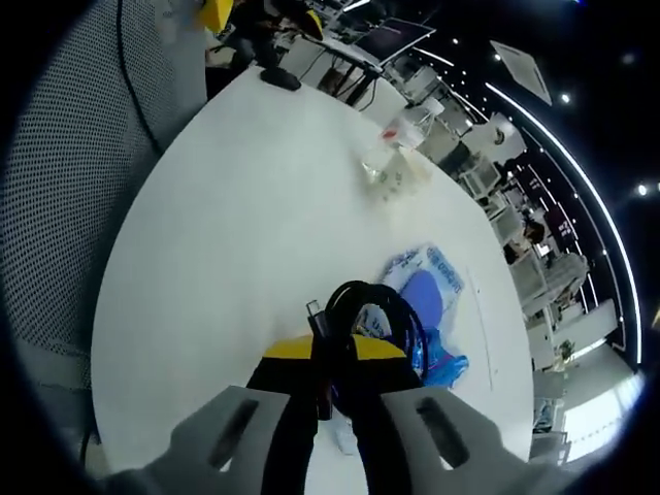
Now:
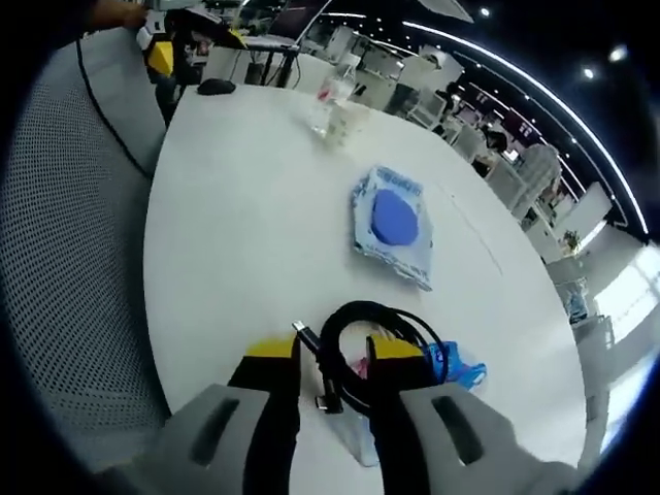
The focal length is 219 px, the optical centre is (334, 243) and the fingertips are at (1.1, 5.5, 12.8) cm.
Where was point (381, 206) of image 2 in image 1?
[413, 286]
